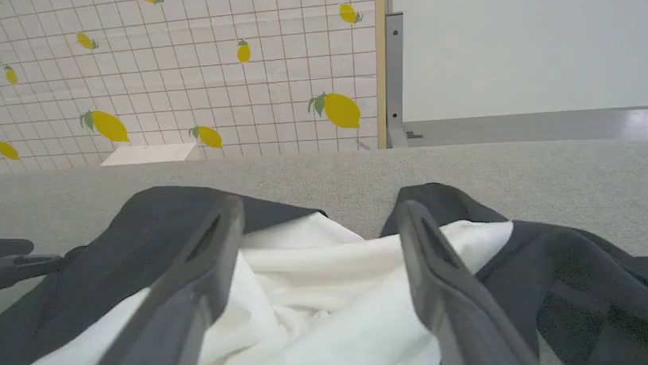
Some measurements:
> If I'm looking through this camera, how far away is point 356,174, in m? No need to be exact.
0.38 m
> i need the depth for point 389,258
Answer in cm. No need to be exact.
24 cm
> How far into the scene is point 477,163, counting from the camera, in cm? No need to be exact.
38 cm
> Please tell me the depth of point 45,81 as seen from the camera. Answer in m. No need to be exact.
0.91 m
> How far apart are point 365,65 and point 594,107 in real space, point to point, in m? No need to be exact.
0.67 m
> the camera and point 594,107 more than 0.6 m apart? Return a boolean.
true
